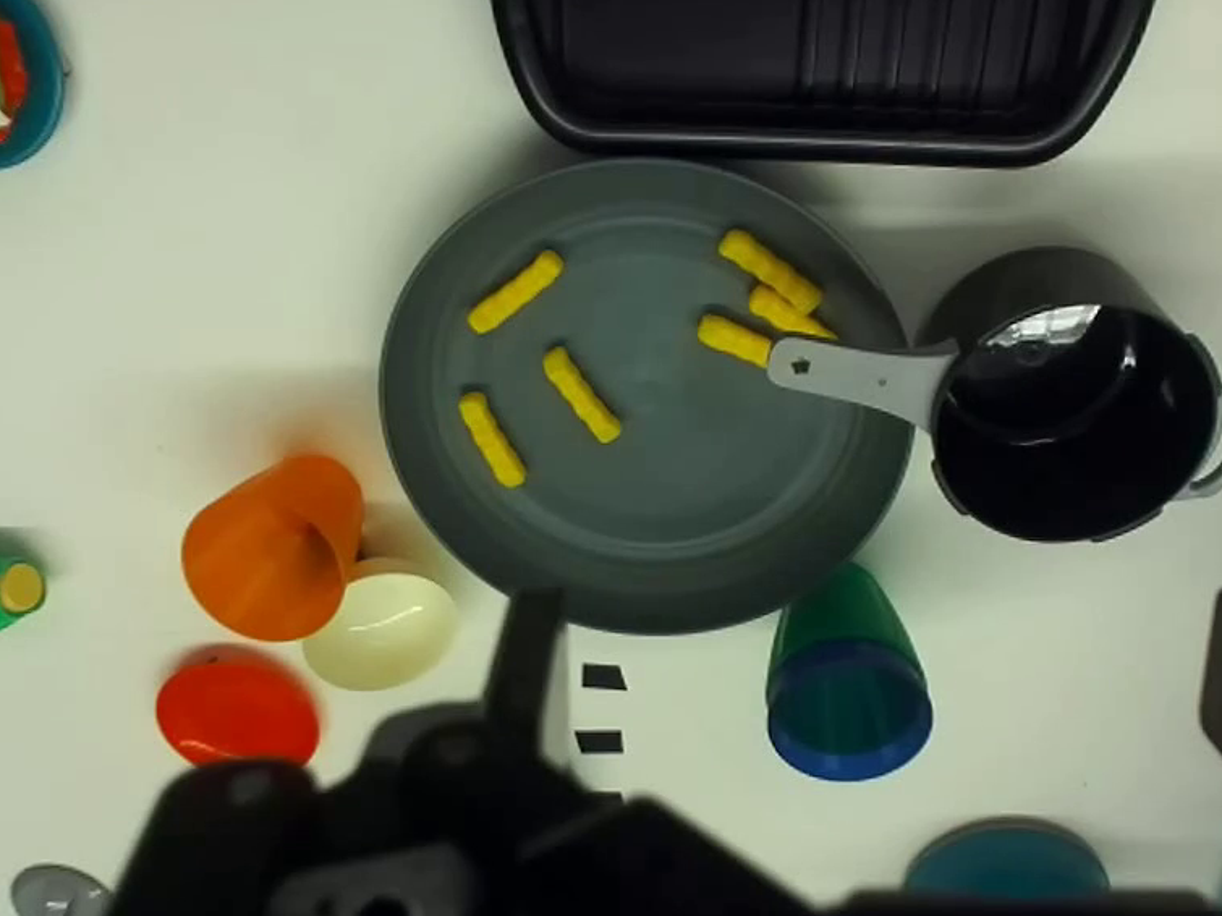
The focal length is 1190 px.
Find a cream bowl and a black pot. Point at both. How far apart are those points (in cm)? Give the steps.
Cream bowl: pixel (382, 623), depth ≈ 64.6 cm
Black pot: pixel (1067, 407), depth ≈ 55.8 cm
Gap across the image ≈ 36.0 cm
Depth gap = 64.6 − 55.8 = 8.8 cm
Total distance = √(gap across the image² + depth gap²) = √(36.0² + 8.8²) = 37.1 cm
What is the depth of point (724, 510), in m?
0.608
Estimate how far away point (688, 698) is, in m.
0.681
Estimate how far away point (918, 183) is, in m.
0.518
